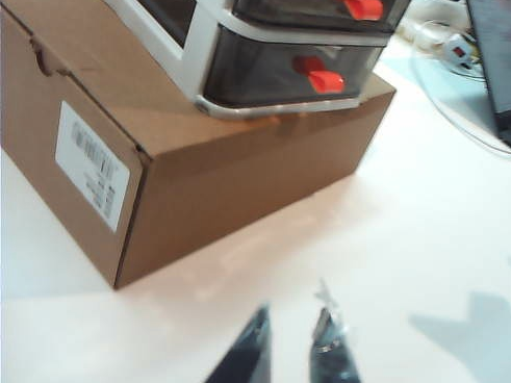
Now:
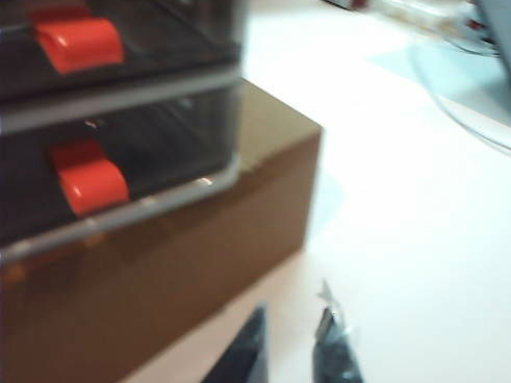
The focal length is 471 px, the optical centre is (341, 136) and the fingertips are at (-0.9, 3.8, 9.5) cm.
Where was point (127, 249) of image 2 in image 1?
[310, 126]
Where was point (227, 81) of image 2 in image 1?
[383, 43]
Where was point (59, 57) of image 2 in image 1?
[359, 13]
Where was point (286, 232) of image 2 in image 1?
[355, 154]
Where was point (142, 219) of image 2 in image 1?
[321, 110]
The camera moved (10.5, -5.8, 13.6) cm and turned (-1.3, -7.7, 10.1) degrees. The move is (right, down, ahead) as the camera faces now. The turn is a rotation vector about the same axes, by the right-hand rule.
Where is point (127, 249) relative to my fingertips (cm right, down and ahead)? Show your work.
Match in image 1: (310, 126)
Lens distortion: small
Corrected for the turn = (310, 126) rotated by (1.3, 7.7, -10.1) degrees = (371, 115)
Parallax in x = 371 - 127 = 244 px
Pixels from centre = 371 - 341 = 30 px
Depth = (focal length * move right - pixels from centre * move ahead) / parallax = (471 * 10.5 - 30 * 13.6) / 244 = (4945.5 - 408) / 244 = 4537.5 / 244 = 18.6 cm
Right of the camera = (x - centre x) * depth / focal length = (127 - 341) * 18.6 / 471 = -8.5 cm
Down from the camera = (y - centre y) * depth / focal length = (249 - 136) * 18.6 / 471 = 4.5 cm
From the fingertips = (right, down, depth) - fingertips = (-8.5, 4.5, 18.6) - (-0.9, 3.8, 9.5) = (-7.6, 0.7, 9.1) cm
Between the fingers? no
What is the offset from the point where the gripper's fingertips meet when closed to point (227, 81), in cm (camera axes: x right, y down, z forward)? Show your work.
Match in image 1: (383, 43)
Lens distortion: small
Corrected for the turn = (383, 43) rotated by (1.3, 7.7, -10.1) degrees = (429, 18)
Parallax in x = 429 - 227 = 202 px
Pixels from centre = 429 - 341 = 88 px
Depth = (focal length * move right - pixels from centre * move ahead) / parallax = (471 * 10.5 - 88 * 13.6) / 202 = (4945.5 - 1196.8) / 202 = 3748.7 / 202 = 18.6 cm
Right of the camera = (x - centre x) * depth / focal length = (227 - 341) * 18.6 / 471 = -4.5 cm
Down from the camera = (y - centre y) * depth / focal length = (81 - 136) * 18.6 / 471 = -2.2 cm
From the fingertips = (right, down, depth) - fingertips = (-4.5, -2.2, 18.6) - (-0.9, 3.8, 9.5) = (-3.6, -6.0, 9.1) cm
Between the fingers? no
